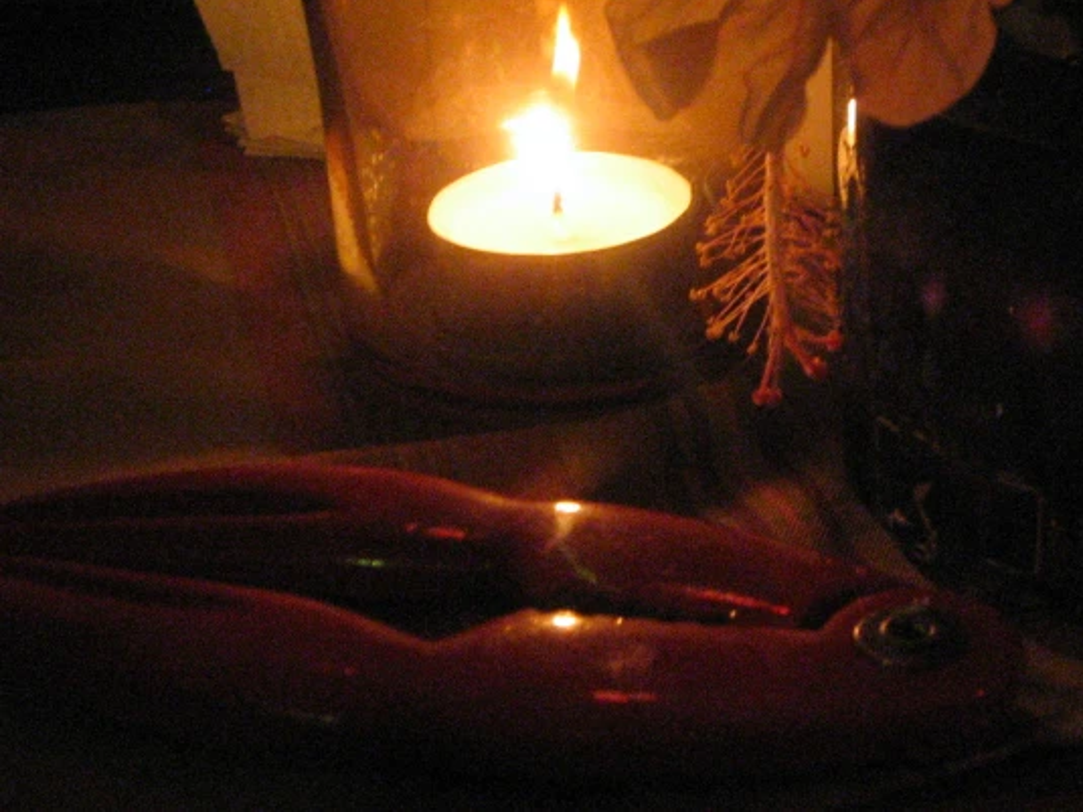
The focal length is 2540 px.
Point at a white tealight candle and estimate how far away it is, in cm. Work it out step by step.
Location: (559, 205)
Edge pixels: (428, 217), (689, 193)
Size in pixels = sqrt((689 - 428)^2 + (217 - 193)^2) = 262 px
Real size ≈ 3.8 cm
Distance from the camera = focal length * real size / size in pixels = 2540 * 3.8 / 262 = 36.8 cm
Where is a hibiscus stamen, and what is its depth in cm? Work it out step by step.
Location: (772, 272)
Edge pixels: (758, 150), (782, 399)
Size in pixels = sqrt((782 - 758)^2 + (399 - 150)^2) = 250 px
Real size ≈ 3.4 cm
Distance from the camera = focal length * real size / size in pixels = 2540 * 3.4 / 250 = 34.5 cm
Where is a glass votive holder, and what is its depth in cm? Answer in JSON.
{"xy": [454, 96], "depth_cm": 36.7}
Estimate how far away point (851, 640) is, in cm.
26.9
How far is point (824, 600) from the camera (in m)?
0.278
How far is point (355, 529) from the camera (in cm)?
28.6
